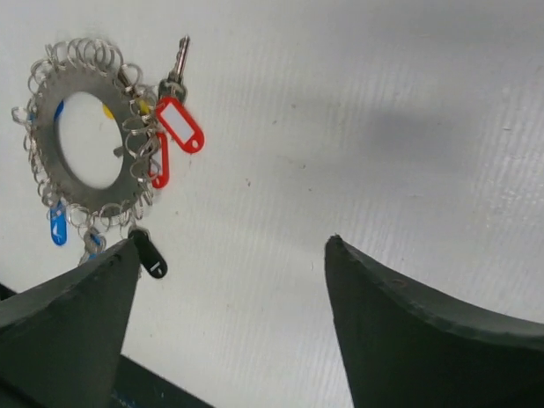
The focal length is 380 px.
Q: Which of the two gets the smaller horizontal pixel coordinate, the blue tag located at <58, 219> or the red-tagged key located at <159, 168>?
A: the blue tag
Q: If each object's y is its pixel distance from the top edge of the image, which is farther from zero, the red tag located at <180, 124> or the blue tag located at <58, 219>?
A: the blue tag
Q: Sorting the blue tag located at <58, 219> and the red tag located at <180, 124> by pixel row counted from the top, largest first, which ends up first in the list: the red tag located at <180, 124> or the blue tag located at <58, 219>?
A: the blue tag
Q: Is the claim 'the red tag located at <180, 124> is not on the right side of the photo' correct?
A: yes
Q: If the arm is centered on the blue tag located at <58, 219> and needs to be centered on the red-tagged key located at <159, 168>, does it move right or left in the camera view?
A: right
